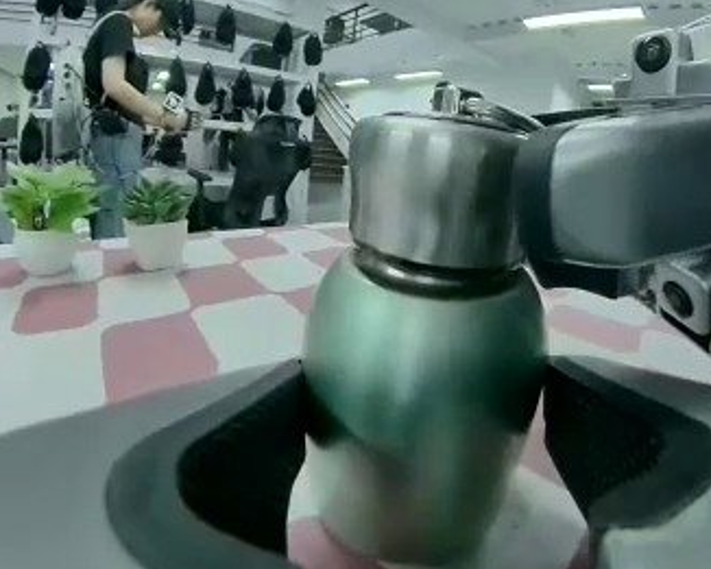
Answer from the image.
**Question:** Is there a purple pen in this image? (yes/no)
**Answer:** No.

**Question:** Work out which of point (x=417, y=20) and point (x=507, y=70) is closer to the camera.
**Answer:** Point (x=417, y=20).

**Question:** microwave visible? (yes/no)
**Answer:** No.

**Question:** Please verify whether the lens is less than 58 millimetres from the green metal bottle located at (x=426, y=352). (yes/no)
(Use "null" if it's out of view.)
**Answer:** No.

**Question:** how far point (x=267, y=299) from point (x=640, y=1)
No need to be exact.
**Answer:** 4039 millimetres.

